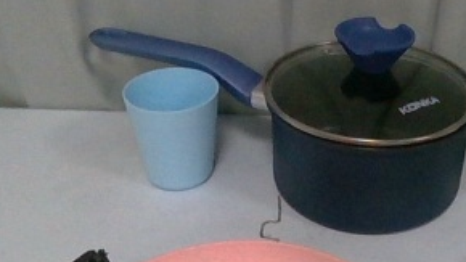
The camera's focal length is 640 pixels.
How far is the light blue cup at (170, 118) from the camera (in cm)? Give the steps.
Real size ≈ 10.3 cm
Endpoints: (170, 68), (170, 188)
Apparent size = 188 − 68 = 120 px
Distance = focal length × real size ÷ apparent size = 640 × 10.3 ÷ 120 = 54.9 cm
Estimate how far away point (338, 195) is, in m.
0.49
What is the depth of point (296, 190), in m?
0.51
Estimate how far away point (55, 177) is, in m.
0.56
